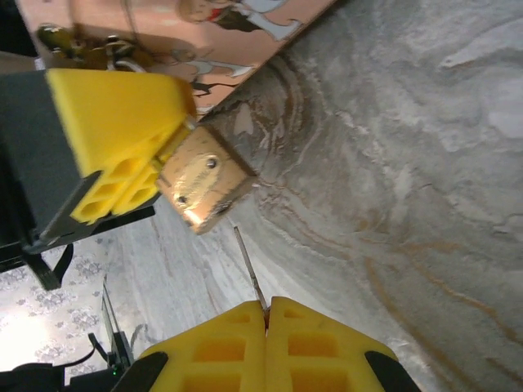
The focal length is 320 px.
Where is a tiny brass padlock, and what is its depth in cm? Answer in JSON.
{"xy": [202, 189], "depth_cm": 10.6}
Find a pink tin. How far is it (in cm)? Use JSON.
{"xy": [163, 33], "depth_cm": 10.9}
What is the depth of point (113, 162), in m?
0.100
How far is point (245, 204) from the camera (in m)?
0.171
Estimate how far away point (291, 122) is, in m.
0.139
